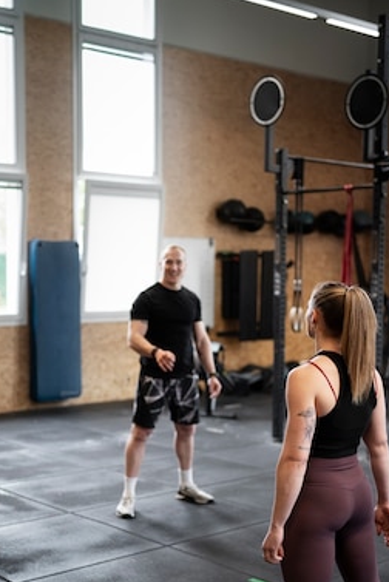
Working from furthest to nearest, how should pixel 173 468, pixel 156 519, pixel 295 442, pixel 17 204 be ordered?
pixel 17 204 > pixel 173 468 > pixel 156 519 > pixel 295 442

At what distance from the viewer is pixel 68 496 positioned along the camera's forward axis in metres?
5.62

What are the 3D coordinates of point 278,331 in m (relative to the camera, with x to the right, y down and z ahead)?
(0.67, 0.32, 7.22)

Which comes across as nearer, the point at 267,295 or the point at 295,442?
the point at 295,442

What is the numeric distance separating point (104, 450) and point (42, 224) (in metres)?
2.97

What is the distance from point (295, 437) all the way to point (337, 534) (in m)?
0.35

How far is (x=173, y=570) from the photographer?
4.16m

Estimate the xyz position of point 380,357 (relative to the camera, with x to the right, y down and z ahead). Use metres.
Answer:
(1.49, 0.53, 7.22)

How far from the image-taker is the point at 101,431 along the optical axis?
8.04m

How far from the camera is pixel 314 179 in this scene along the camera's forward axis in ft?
38.5

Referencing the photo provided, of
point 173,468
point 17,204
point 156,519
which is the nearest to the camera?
point 156,519

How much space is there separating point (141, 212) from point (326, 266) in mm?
3091

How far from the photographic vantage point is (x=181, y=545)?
4.54 metres

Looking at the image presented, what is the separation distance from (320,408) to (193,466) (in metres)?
4.10

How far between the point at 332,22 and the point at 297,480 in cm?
573

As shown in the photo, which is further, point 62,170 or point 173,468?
point 62,170

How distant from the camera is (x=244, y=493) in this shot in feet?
18.6

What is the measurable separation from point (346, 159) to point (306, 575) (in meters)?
10.3

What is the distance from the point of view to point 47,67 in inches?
364

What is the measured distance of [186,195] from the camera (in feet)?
34.4

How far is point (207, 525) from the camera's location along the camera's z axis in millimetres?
4910

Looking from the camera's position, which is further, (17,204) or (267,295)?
(267,295)

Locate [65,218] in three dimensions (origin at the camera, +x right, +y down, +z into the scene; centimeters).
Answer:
(-132, -74, 947)
